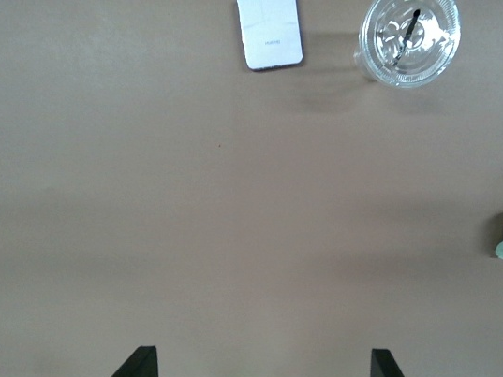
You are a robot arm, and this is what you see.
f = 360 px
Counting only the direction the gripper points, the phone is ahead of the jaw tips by 34.2 centimetres.
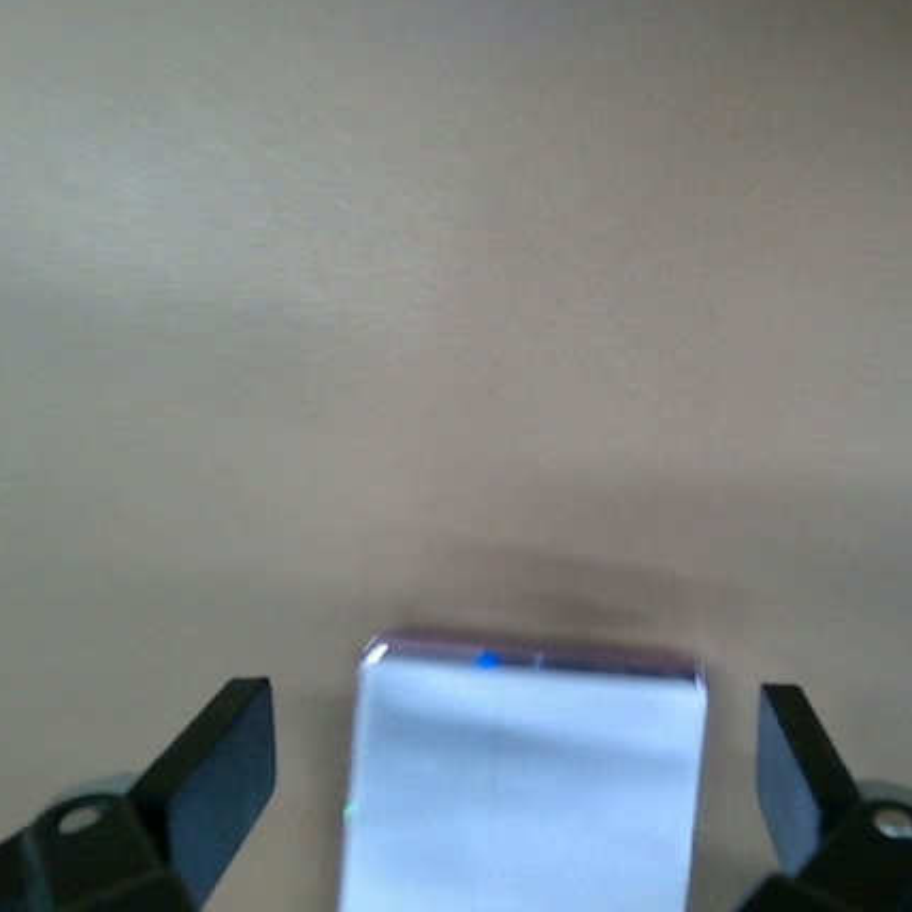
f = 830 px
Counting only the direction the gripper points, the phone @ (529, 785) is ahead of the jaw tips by 0.9 centimetres.
